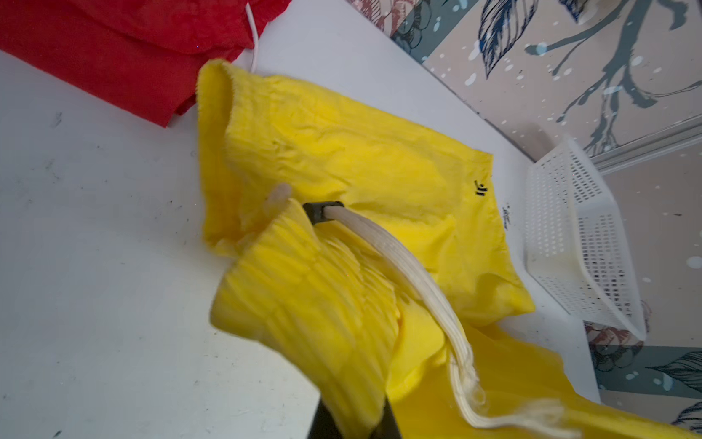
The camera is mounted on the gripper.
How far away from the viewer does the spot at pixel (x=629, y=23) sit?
Roughly 19.5in.
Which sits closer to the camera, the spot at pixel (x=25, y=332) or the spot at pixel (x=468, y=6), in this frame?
The spot at pixel (x=25, y=332), by the look of it.
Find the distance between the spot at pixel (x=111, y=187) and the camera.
About 8.5in.
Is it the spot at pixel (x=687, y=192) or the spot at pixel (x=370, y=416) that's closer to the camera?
Closer: the spot at pixel (x=370, y=416)
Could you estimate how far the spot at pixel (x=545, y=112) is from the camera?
About 26.6in from the camera.
